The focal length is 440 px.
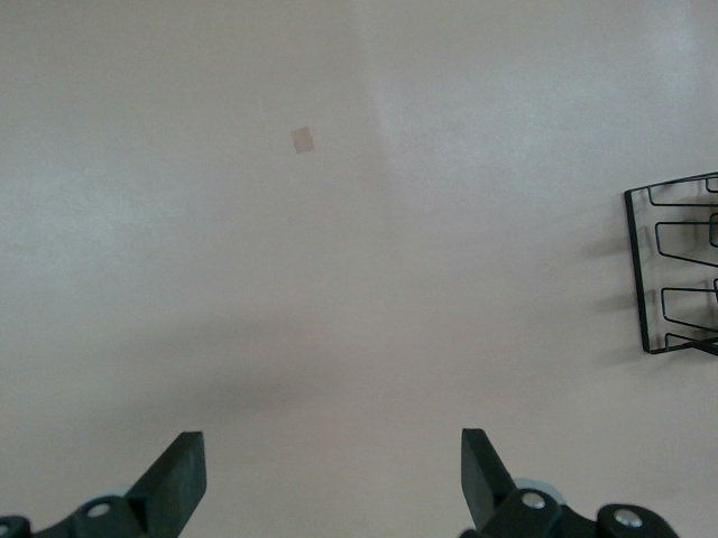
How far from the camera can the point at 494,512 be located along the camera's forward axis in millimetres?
111

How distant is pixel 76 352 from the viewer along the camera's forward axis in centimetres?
58.0

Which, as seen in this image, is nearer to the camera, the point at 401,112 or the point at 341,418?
the point at 401,112

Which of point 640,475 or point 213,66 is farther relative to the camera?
point 640,475

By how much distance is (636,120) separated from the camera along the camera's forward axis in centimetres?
55.4

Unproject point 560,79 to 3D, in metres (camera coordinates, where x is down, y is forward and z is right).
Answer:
(-0.248, 0.547, 0.251)

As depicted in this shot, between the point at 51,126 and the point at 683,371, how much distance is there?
89.9cm

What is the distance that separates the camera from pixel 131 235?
563mm

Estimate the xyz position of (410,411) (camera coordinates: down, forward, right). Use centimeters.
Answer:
(19.0, 59.6, 6.5)

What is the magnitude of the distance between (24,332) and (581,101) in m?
0.791

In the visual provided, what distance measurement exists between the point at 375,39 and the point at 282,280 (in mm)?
326

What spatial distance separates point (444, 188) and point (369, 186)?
0.319 feet

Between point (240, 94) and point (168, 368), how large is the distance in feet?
1.218

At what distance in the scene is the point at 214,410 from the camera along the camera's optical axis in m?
0.592

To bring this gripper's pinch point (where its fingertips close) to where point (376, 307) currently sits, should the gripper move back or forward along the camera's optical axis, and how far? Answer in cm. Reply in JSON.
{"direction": "forward", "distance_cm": 41.4}

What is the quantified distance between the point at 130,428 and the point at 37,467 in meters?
0.143

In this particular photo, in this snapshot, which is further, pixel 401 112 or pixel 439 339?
pixel 439 339

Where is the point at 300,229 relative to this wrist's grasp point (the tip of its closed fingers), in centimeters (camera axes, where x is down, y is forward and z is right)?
(-12.0, 40.0, -7.1)

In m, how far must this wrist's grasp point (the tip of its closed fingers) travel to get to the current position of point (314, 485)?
0.505

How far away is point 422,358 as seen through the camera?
588 millimetres

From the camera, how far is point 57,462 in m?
0.597

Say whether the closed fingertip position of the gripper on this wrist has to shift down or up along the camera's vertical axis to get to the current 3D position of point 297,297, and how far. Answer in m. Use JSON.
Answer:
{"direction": "up", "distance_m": 0.031}

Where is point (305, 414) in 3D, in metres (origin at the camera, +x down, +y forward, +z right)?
(0.192, 0.594, -0.078)

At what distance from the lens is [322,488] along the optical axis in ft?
1.994

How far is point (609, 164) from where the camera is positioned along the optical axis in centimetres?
56.1
